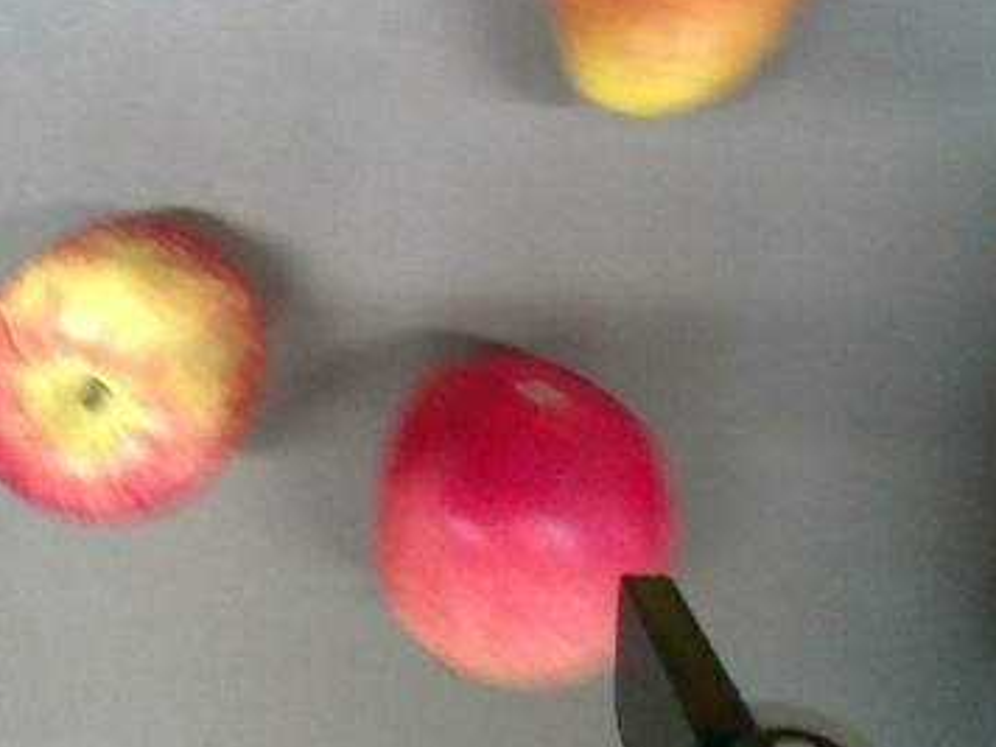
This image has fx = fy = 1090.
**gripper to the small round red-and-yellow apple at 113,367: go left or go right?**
left

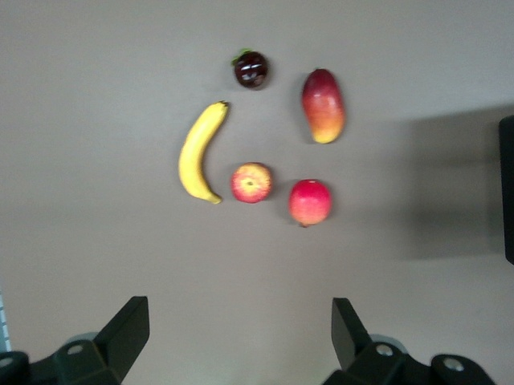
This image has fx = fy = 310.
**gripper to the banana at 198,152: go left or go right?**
left

